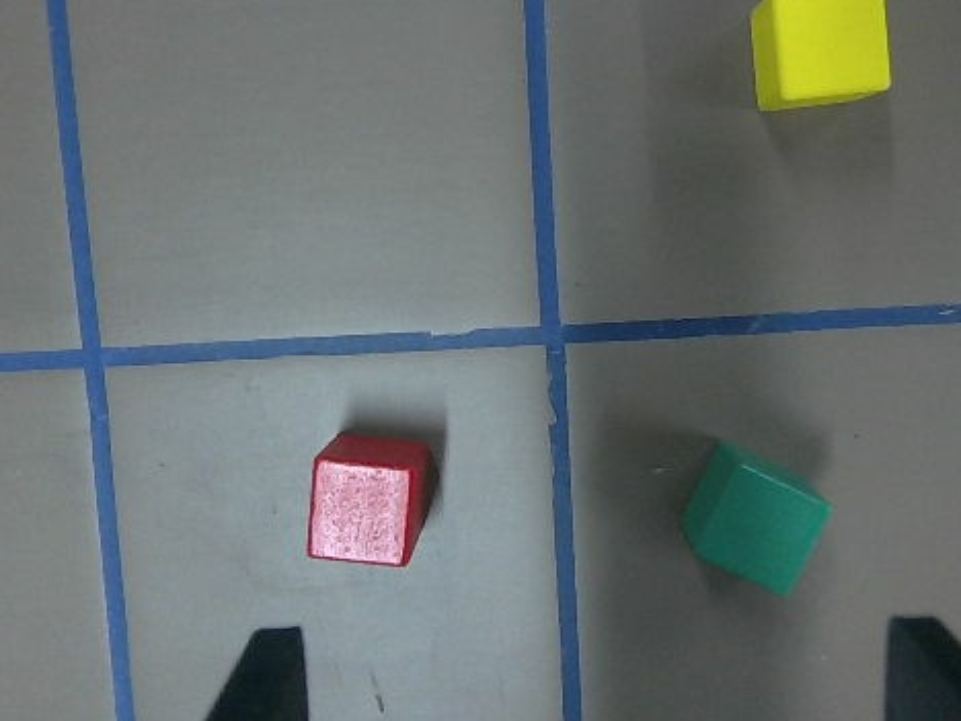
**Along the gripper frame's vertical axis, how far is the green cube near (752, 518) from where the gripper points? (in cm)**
In the end effector's frame, the vertical correction needed to align with the green cube near (752, 518) is 7.7 centimeters down.

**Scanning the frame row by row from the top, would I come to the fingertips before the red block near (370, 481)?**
No.

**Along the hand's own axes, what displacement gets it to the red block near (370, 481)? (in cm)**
In the end effector's own frame, reaching the red block near (370, 481) takes a move of 8.3 centimeters left, 6.0 centimeters down and 28.3 centimeters forward.

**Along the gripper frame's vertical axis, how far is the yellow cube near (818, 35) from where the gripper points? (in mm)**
The up/down move of the end effector in its own frame that lines it up with the yellow cube near (818, 35) is 146 millimeters up.

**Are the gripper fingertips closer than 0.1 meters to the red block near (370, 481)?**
No

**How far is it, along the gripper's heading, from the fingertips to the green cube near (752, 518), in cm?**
28.1 centimeters in the pointing direction.

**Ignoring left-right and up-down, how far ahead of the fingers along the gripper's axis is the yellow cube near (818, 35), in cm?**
Close to 28.9 centimeters.

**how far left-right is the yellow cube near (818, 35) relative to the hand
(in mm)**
Best guess: 122 millimeters right.

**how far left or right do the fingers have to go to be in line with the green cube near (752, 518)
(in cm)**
9.7 centimeters right to line up with the green cube near (752, 518).

